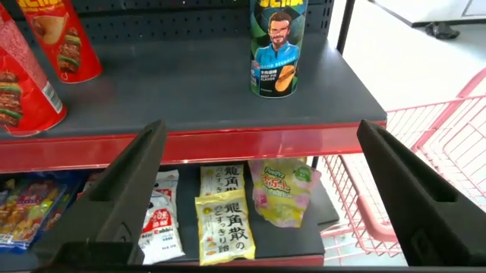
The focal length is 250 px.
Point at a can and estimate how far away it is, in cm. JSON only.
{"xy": [277, 15], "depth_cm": 26.8}
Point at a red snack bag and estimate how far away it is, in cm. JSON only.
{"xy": [33, 109], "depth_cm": 28.4}
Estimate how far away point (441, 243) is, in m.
0.07
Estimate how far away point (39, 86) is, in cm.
28.2
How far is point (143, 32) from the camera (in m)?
0.51
